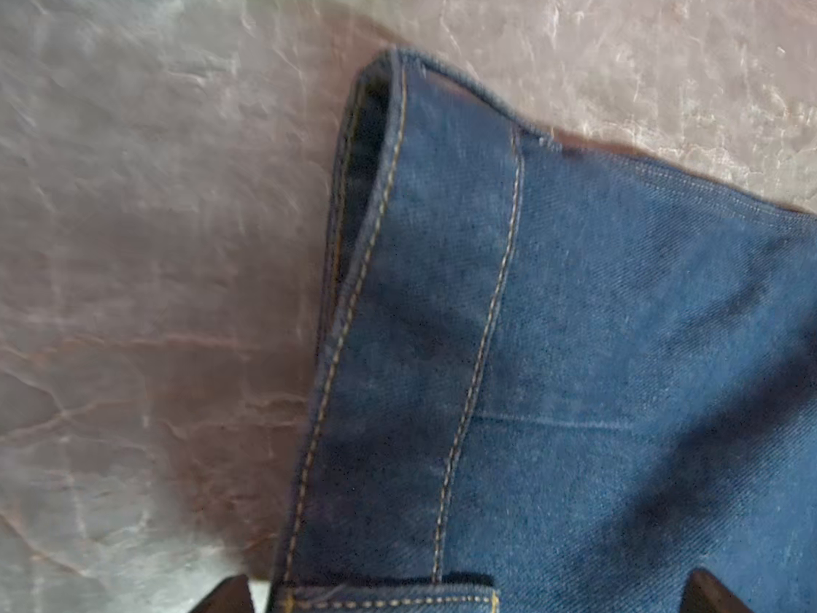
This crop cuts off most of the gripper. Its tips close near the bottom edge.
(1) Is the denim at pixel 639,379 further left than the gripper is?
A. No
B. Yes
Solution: A
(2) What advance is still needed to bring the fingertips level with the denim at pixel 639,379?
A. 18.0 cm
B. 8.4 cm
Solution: B
